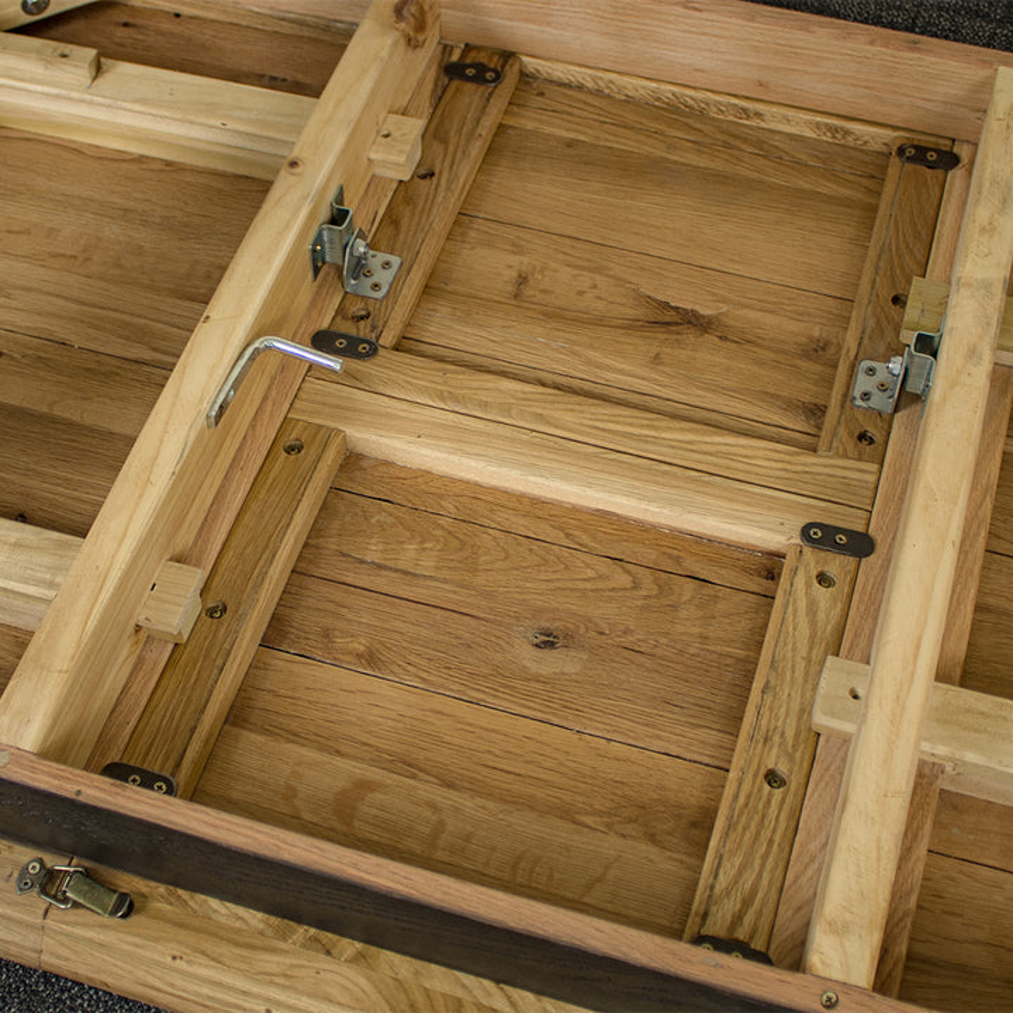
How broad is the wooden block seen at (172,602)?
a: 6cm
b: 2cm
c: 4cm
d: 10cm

c

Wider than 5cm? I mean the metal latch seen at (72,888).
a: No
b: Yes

a

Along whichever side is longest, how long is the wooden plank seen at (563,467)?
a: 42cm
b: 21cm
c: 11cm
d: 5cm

a

